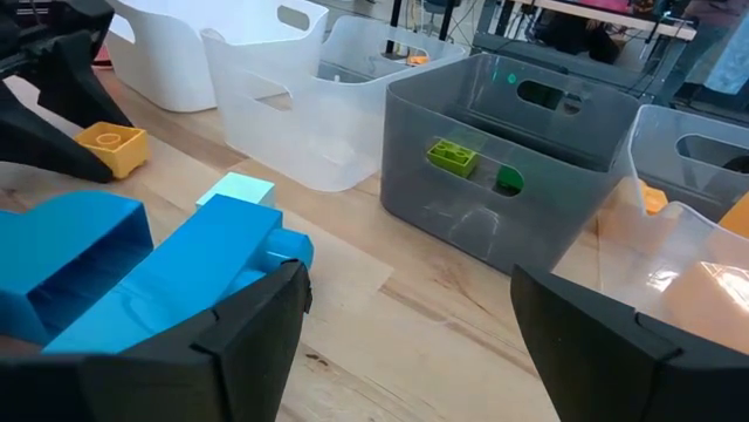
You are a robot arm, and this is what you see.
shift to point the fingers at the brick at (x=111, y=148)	left: 18 cm, then up: 1 cm
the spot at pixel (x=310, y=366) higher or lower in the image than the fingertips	lower
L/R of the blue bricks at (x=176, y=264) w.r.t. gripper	left
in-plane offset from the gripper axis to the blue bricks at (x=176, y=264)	left: 9 cm, then down: 2 cm
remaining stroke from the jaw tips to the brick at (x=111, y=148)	15 cm
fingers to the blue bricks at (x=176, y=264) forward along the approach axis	4 cm
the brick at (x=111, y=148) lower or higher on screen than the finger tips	higher
